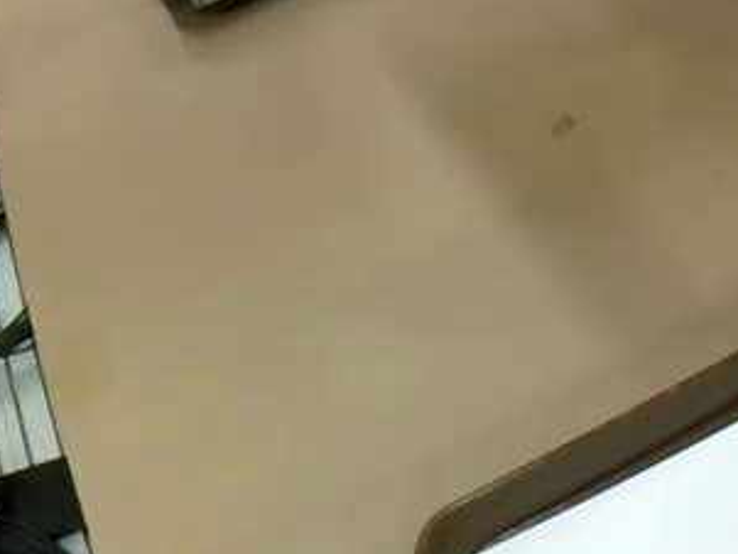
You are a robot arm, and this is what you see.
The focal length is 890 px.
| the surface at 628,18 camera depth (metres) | 0.56 |
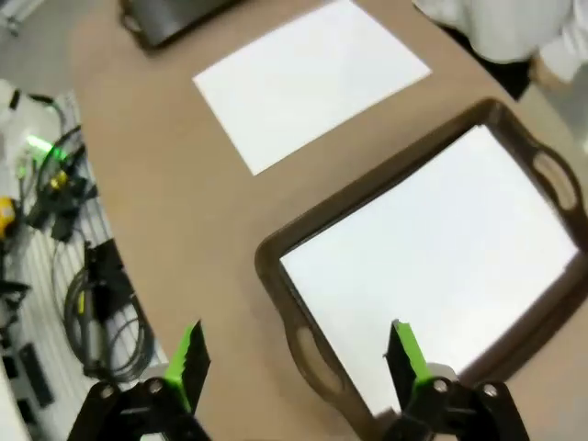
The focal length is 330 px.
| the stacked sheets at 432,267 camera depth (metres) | 0.35 |
